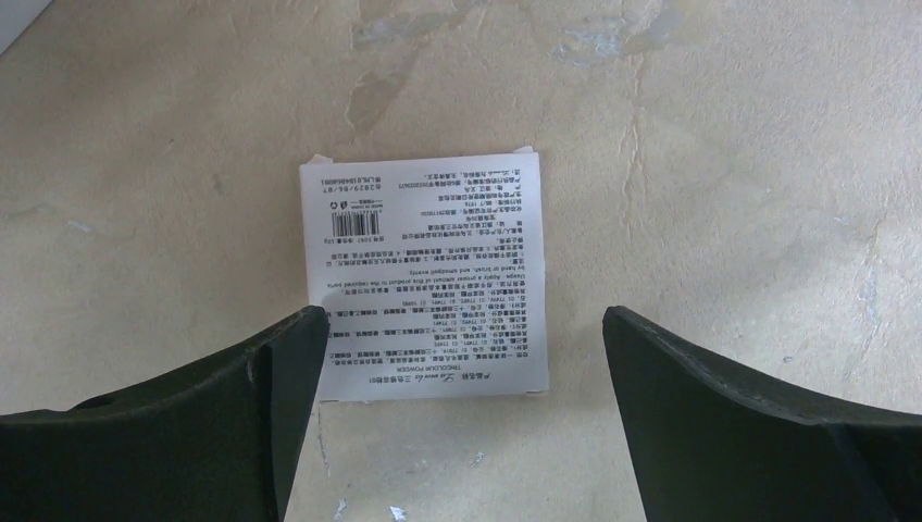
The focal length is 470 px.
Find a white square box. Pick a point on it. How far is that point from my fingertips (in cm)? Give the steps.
Where the fingertips would meet: at (464, 317), depth ≈ 15.0 cm
White square box: at (430, 278), depth ≈ 16.8 cm
Ahead = object depth − fingertip depth = 16.8 − 15.0 = 1.8 cm
Right of the fingertips ≈ -1.3 cm
Down from the fingertips ≈ -1.2 cm
Straight-line distance = √(ahead² + right² + down²) = √(1.8² + (-1.3)² + (-1.2)²) = 2.5 cm
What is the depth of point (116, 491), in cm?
6.3
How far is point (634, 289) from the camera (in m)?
0.17
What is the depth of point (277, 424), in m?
0.11
